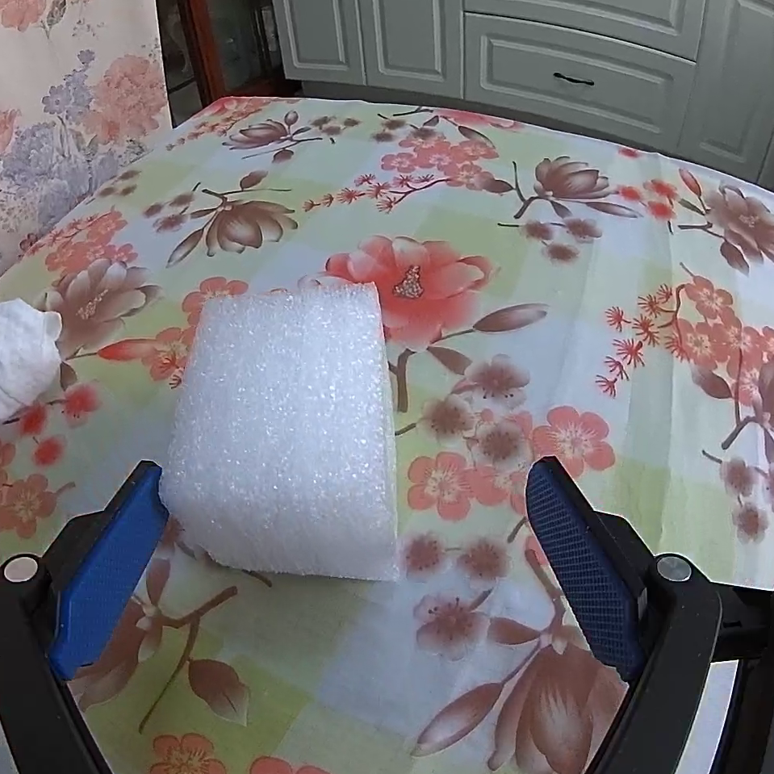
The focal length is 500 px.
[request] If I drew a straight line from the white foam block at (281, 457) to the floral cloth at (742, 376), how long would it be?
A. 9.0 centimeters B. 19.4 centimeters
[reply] B
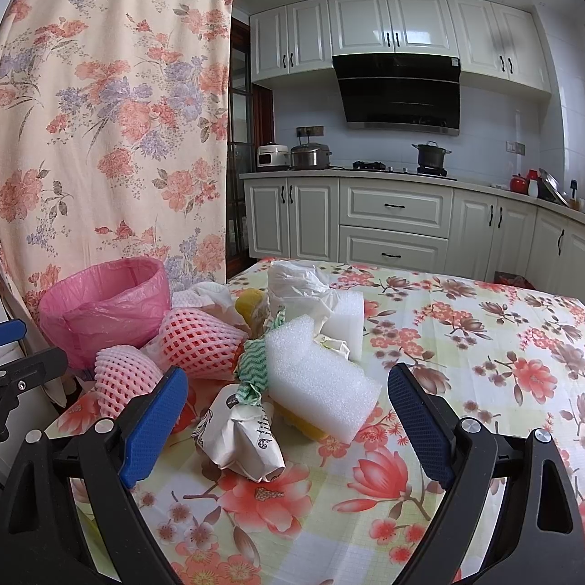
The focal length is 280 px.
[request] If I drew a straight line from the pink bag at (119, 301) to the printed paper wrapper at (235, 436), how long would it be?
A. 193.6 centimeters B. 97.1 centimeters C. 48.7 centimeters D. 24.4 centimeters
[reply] D
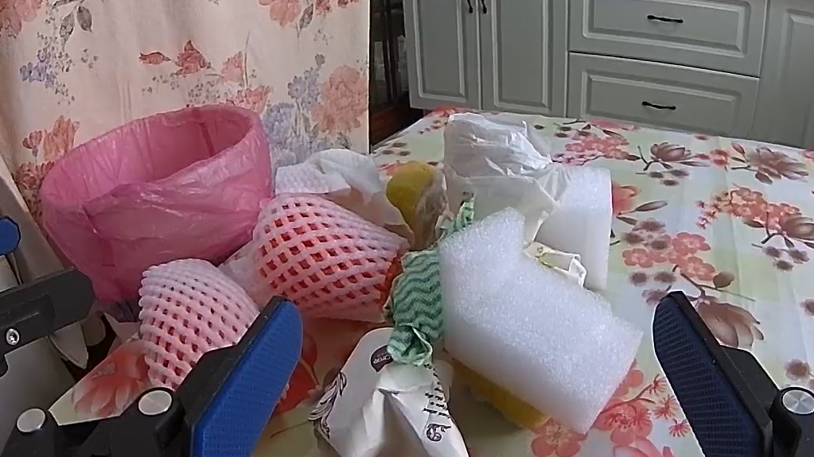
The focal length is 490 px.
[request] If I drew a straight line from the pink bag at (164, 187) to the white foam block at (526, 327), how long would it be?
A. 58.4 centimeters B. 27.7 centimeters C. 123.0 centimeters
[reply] B
